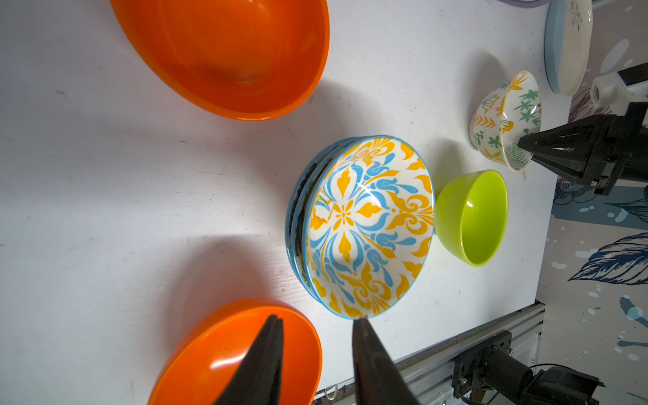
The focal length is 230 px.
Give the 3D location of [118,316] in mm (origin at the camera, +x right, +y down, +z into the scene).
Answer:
(-137, 75, 155)

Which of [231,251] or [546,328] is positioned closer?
[231,251]

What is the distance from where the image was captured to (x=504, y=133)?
353 millimetres

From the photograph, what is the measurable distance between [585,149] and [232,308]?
0.415m

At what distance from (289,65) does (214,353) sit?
202mm

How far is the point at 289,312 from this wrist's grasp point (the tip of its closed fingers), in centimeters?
7.1

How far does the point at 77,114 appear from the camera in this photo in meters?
0.134

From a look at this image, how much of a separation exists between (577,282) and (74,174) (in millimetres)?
915

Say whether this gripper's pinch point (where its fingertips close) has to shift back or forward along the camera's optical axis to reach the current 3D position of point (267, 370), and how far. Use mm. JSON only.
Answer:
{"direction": "back", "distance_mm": 27}

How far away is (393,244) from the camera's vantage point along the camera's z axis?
200 millimetres

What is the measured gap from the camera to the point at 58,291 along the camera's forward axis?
0.138 m

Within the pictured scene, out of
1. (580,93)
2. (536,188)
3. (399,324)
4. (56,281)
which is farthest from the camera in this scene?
(580,93)

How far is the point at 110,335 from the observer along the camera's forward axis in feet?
0.504

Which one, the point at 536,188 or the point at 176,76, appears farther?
the point at 536,188

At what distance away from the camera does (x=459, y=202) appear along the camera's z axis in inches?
10.04

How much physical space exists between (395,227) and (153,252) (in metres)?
0.189

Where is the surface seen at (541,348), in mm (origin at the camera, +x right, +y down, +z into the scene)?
(599, 382, 614)

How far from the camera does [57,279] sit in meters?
0.138

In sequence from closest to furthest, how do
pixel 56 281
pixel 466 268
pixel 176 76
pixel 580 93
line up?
1. pixel 176 76
2. pixel 56 281
3. pixel 466 268
4. pixel 580 93

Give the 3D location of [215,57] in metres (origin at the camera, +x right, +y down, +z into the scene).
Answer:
(-0.072, -0.091, 0.157)

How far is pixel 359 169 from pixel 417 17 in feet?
0.663

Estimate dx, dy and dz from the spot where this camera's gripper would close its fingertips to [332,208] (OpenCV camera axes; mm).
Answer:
(10, -42, 94)

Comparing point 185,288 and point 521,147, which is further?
point 521,147

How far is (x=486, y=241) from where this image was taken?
30.4 centimetres

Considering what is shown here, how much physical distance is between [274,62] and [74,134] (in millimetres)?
130

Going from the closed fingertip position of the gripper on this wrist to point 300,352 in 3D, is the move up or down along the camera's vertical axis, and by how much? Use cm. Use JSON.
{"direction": "down", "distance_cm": 6.4}

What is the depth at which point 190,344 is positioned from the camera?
0.424 feet
